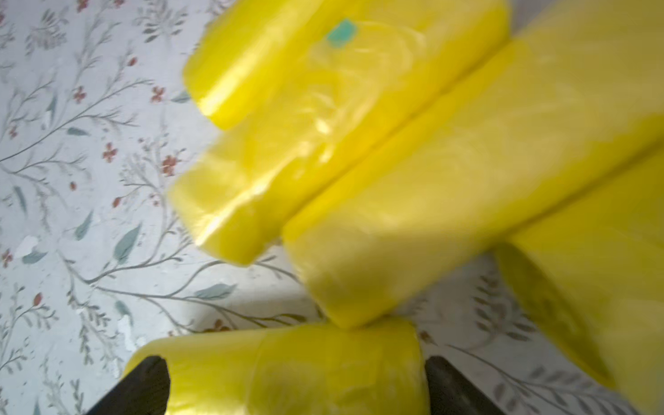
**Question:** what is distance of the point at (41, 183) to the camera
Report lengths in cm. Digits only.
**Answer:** 21.8

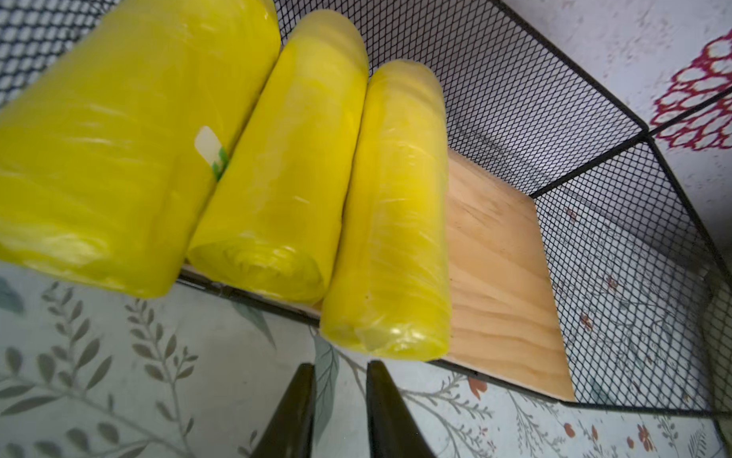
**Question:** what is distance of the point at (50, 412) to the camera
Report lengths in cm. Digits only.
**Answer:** 7.5

